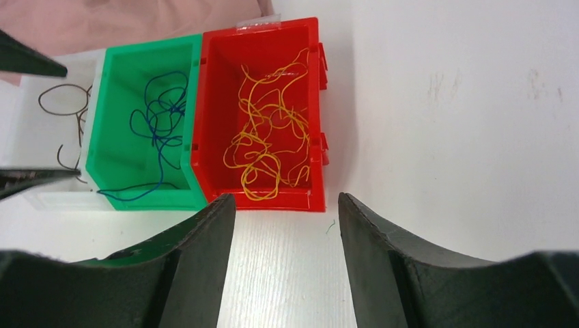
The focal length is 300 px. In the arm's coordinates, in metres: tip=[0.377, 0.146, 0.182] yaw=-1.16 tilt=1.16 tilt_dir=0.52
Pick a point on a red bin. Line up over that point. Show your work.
Red bin: at (259, 31)
Spot straight below the gripper: (325, 221)
Gap right in the image ≈ -0.049 m
Gap up in the image ≈ 0.177 m
Image right, in the arm's axes = (cos(yaw), sin(yaw)) = (cos(-1.16), sin(-1.16)) = (0.399, -0.917)
Image up, in the arm's axes = (-sin(yaw), cos(yaw)) = (0.917, 0.399)
Move = gap right × image right + gap up × image up = -0.049 × (0.399, -0.917) + 0.177 × (0.917, 0.399) = (0.143, 0.116) m
Goal = tip + move = (0.377, 0.146) + (0.143, 0.116) = (0.520, 0.262) m
Distance to move = √(0.143² + 0.116²) = 0.184 m
Lined up to begin with (within 0.02 m)? 0.184 ≥ 0.02, so no
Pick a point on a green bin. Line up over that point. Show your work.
Green bin: at (147, 198)
Spot straight below the gripper: (325, 221)
Gap right in the image ≈ -0.187 m
Gap up in the image ≈ 0.024 m
Image right, in the arm's axes = (cos(yaw), sin(yaw)) = (cos(-1.16), sin(-1.16)) = (0.399, -0.917)
Image up, in the arm's axes = (-sin(yaw), cos(yaw)) = (0.917, 0.399)
Move = gap right × image right + gap up × image up = -0.187 × (0.399, -0.917) + 0.024 × (0.917, 0.399) = (-0.053, 0.181) m
Goal = tip + move = (0.377, 0.146) + (-0.053, 0.181) = (0.324, 0.327) m
Distance to move = √((-0.053)² + 0.181²) = 0.189 m
Lined up to begin with (within 0.02 m)? 0.189 ≥ 0.02, so no
